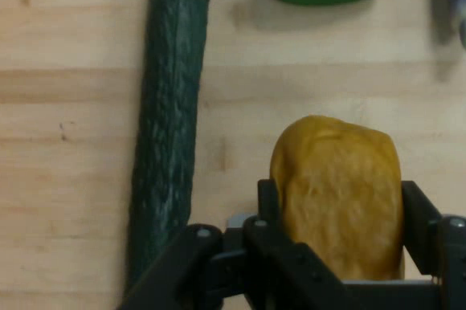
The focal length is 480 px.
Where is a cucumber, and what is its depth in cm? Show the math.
Pixel: (159, 210)
Edges: (141, 105), (196, 110)
Apparent size = sqrt((196 - 141)^2 + (110 - 105)^2) = 55 px
Physical size ≈ 3.3 cm
Depth = focal length * physical size / apparent size = 480 * 3.3 / 55 = 28.8 cm
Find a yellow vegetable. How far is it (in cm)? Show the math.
Pixel: (334, 171)
Edges: (280, 198), (401, 197)
Apparent size = sqrt((401 - 280)^2 + (198 - 197)^2) = 121 px
Physical size ≈ 4.1 cm
Depth = focal length * physical size / apparent size = 480 * 4.1 / 121 = 16.3 cm
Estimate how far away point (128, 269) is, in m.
0.264
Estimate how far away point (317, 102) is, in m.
0.312
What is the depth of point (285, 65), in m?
0.321
